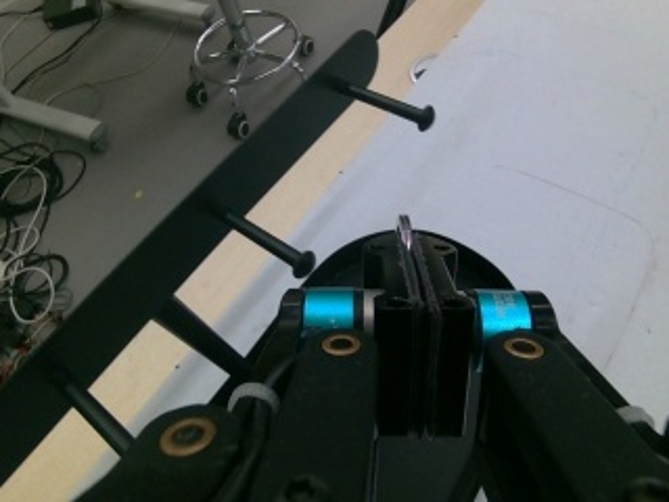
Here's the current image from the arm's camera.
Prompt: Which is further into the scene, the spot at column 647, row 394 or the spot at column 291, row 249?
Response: The spot at column 647, row 394

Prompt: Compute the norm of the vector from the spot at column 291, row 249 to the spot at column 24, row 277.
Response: 139.0 cm

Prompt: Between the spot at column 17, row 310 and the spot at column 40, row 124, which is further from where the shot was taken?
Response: The spot at column 40, row 124

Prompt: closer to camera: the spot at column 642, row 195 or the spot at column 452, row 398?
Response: The spot at column 452, row 398

